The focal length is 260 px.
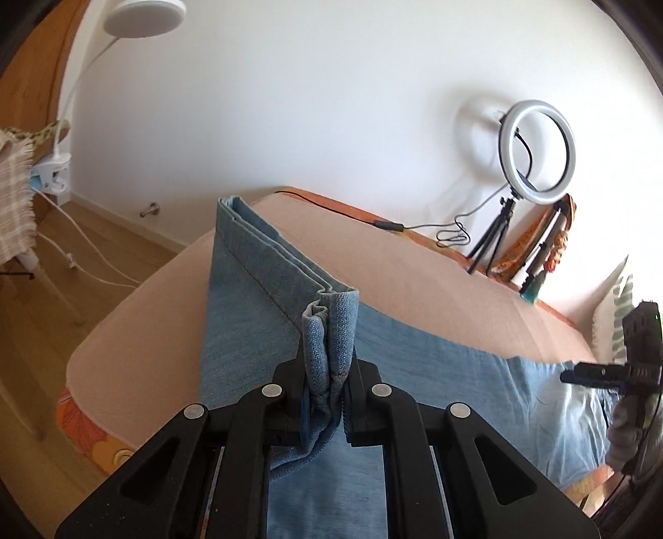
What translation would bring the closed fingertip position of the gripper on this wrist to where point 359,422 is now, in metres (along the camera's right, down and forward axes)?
(0.009, 0.007, -0.066)

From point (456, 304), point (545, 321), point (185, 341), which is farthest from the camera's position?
point (545, 321)

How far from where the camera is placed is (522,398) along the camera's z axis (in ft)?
0.771

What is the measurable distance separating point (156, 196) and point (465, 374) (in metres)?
0.918

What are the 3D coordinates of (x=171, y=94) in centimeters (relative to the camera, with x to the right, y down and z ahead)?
(-44.7, -51.5, 48.9)

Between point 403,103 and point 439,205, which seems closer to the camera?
point 403,103

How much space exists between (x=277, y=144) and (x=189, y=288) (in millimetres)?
468

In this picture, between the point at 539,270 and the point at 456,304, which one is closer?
the point at 456,304

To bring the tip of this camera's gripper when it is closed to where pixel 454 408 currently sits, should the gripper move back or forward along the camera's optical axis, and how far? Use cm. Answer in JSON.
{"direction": "back", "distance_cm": 6.8}

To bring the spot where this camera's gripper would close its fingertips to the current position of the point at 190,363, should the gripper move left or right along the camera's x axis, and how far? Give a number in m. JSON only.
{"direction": "left", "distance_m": 0.105}

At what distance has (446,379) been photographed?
239 mm

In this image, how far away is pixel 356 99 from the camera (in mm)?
475

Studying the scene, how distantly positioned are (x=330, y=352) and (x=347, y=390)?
1.4cm

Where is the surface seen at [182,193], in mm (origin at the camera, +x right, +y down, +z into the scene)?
(-444, -250, 659)

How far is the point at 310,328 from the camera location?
0.081 metres

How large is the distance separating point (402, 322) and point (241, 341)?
19.4 centimetres

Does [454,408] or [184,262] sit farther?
[184,262]

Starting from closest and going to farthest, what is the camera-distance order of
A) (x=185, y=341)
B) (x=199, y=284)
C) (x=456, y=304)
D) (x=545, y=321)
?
(x=185, y=341) → (x=199, y=284) → (x=456, y=304) → (x=545, y=321)

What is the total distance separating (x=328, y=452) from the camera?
14.7cm

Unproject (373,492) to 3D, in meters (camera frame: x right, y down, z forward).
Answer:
(0.031, 0.149, 0.128)

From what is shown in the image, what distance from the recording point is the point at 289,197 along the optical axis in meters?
0.515

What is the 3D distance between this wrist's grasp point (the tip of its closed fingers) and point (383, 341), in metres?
0.146

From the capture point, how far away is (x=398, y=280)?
1.241 ft

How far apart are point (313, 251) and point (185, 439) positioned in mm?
322

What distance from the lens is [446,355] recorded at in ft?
0.889

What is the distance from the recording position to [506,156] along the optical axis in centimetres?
39.1

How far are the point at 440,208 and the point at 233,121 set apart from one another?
56.9cm
